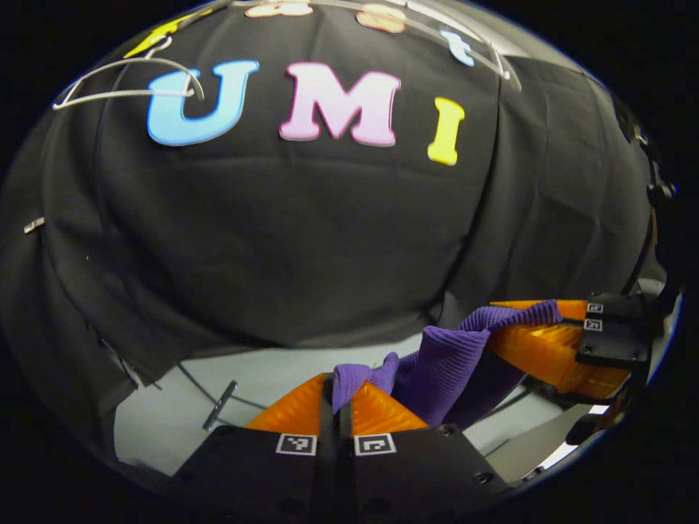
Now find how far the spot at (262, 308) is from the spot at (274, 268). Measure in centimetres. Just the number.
18.3
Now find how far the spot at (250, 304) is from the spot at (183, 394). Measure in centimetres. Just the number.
49.4
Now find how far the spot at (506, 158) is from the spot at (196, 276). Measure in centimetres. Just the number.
127.8
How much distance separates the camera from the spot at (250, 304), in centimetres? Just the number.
69.3
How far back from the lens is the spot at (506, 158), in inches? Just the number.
29.4
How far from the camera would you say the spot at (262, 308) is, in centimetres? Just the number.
71.9
